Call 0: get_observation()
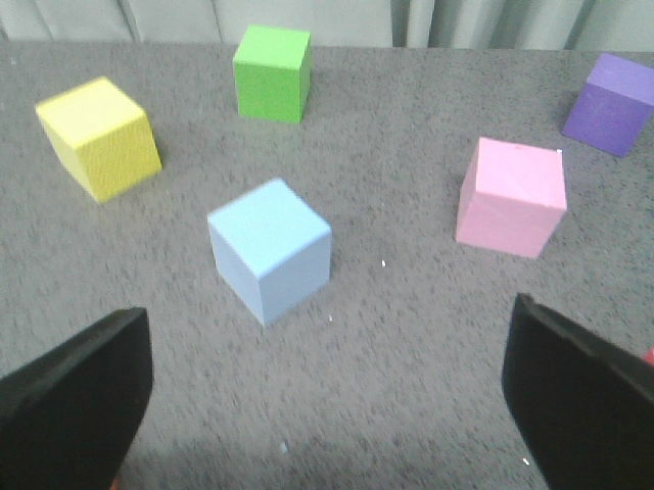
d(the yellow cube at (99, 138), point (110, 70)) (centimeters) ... 19.0
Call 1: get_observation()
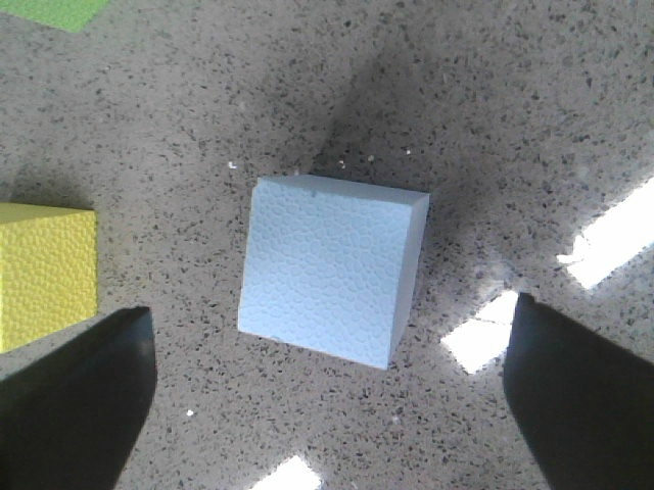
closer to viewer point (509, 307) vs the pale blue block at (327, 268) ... pale blue block at (327, 268)
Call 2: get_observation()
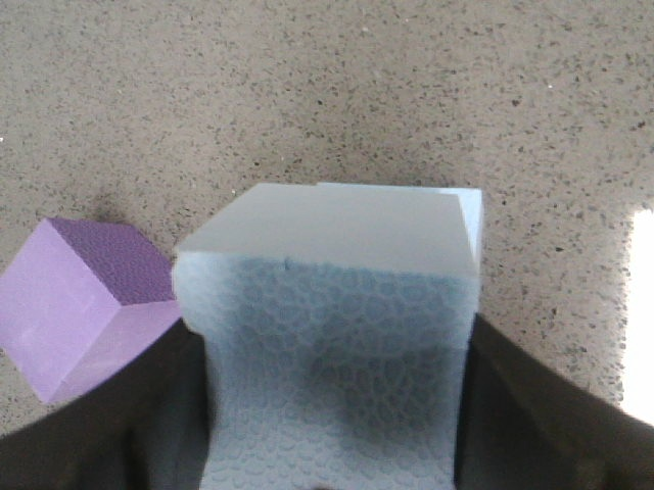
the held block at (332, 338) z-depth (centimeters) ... 9.3
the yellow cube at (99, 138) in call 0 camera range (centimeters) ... 37.2
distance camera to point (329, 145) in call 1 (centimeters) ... 23.5
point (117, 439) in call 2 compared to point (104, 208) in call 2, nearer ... point (117, 439) in call 2
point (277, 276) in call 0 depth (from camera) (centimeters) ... 31.2
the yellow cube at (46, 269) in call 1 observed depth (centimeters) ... 24.7
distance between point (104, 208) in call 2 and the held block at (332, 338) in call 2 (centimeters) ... 24.1
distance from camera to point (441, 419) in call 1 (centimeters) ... 23.5
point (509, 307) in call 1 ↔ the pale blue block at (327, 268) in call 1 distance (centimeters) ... 9.2
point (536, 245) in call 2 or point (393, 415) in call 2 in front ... point (393, 415) in call 2
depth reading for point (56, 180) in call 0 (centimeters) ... 42.4
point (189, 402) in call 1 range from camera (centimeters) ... 27.4
